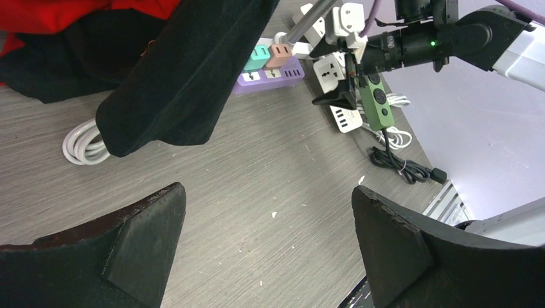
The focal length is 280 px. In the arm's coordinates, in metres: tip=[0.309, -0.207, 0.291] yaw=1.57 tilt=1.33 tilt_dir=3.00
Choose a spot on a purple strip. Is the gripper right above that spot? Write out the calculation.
Purple strip: pixel (270, 72)
Spot straight below the gripper: (169, 241)
Gap right in the picture ~ 0.127 m
Gap up in the picture ~ 0.301 m
Picture right, in the arm's axes = (cos(yaw), sin(yaw)) = (cos(1.57), sin(1.57)) = (0.001, 1.000)
Picture up, in the arm's axes = (-sin(yaw), cos(yaw)) = (-1.000, 0.001)
Move = gap right * picture right + gap up * picture up = 0.127 * (0.001, 1.000) + 0.301 * (-1.000, 0.001) = (-0.301, 0.127) m
Target = tip + move = (0.309, -0.207) + (-0.301, 0.127) = (0.008, -0.080) m
Distance to move = sqrt((-0.301)**2 + 0.127**2) = 0.327 m
Lined up (within 0.02 m)? 0.327 >= 0.02, so no
